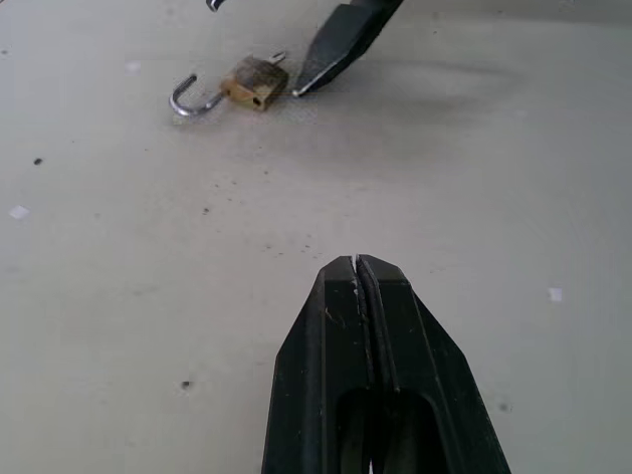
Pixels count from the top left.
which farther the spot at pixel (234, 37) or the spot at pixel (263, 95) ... the spot at pixel (234, 37)
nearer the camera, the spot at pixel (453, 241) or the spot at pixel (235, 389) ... the spot at pixel (235, 389)
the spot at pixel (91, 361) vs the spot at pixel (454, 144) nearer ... the spot at pixel (91, 361)
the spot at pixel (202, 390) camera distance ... 4.3 in
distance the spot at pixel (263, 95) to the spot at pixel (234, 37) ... 2.3 in
